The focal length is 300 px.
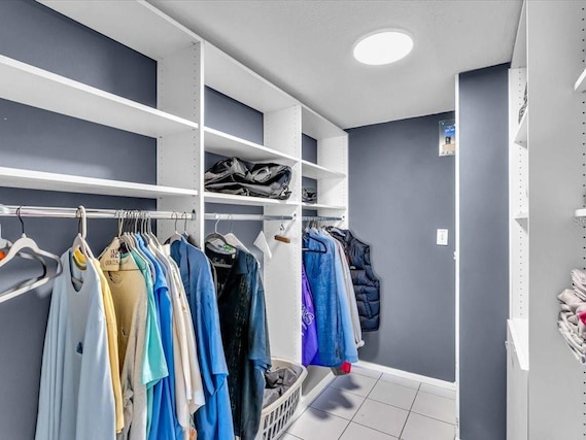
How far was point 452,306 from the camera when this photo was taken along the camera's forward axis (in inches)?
99.5

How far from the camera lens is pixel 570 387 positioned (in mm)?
932

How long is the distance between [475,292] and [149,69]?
7.32ft

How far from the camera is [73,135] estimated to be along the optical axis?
1.24 meters

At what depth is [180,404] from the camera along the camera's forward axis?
1.09 metres

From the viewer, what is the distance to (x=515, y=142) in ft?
5.46

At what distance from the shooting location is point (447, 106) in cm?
241

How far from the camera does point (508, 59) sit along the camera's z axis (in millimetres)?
1722

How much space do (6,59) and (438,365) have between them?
3178 mm

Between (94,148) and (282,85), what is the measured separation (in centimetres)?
123

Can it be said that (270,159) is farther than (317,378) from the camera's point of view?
No

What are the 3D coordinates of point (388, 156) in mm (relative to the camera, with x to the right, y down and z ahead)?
(897, -596, 2804)

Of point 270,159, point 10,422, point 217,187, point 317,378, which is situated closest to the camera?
point 10,422

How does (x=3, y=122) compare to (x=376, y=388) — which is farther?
(x=376, y=388)

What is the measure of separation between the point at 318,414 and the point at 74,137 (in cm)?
227

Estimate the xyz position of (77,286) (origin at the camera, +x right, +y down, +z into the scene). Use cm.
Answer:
(-76, 24, 107)

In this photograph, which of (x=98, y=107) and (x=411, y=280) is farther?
(x=411, y=280)

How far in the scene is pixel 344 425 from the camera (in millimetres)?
2073

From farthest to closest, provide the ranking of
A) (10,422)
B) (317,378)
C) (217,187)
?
1. (317,378)
2. (217,187)
3. (10,422)

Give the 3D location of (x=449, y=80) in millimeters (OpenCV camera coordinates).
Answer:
(1034, -917, 1977)

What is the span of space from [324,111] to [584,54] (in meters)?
1.77

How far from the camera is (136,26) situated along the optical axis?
1284 mm

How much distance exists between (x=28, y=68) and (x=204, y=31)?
822mm
